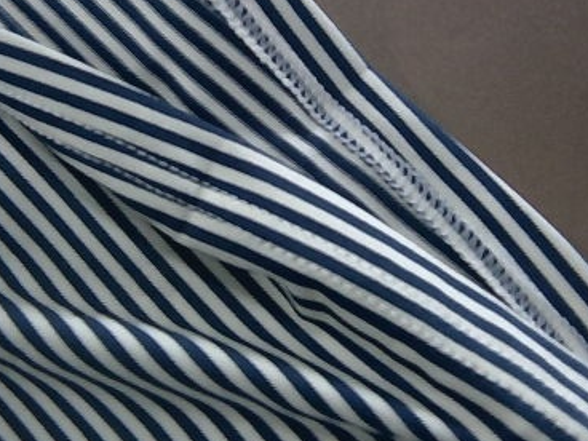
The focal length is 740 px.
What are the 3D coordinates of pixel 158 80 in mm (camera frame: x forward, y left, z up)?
(189, 35, 36)

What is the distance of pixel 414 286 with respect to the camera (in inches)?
6.55

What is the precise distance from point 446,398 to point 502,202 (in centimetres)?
4.7

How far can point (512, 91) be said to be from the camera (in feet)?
0.605

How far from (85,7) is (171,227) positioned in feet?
0.221

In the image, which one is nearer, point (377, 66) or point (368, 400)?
point (368, 400)

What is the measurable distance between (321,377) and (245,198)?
0.146ft

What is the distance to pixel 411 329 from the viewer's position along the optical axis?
16.4cm

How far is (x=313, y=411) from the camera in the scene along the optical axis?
0.169 metres

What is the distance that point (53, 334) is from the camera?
17.5 centimetres

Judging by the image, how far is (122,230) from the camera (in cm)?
18.4

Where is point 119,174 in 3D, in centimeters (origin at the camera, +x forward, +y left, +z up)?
(17.9, 4.3, 1.1)

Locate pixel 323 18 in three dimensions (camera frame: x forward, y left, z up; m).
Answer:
(0.185, -0.007, 0.051)

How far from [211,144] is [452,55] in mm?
66

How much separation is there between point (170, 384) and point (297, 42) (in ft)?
0.292

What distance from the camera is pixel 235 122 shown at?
18.5 centimetres

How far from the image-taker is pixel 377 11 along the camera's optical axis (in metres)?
0.192

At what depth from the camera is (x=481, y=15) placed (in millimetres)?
189

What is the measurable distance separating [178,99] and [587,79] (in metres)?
0.102
